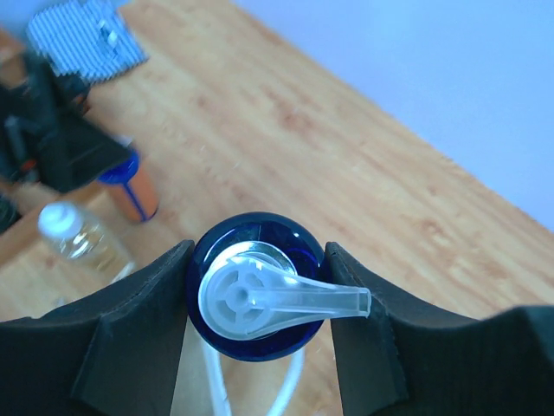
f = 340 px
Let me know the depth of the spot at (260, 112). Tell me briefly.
It's about 0.614 meters away.
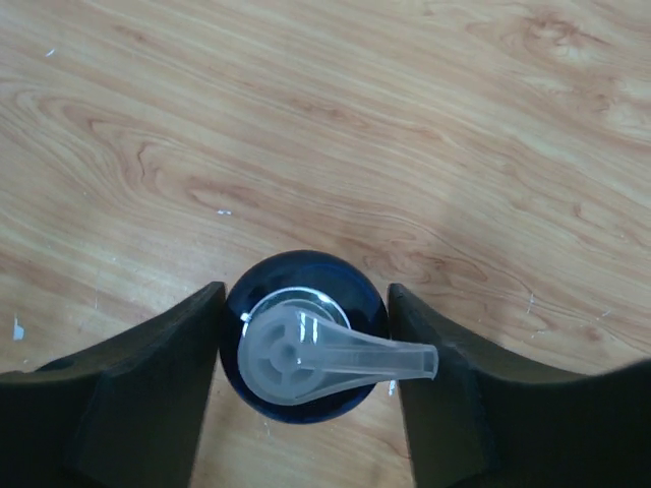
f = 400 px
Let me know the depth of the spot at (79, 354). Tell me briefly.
It's about 0.084 meters away.
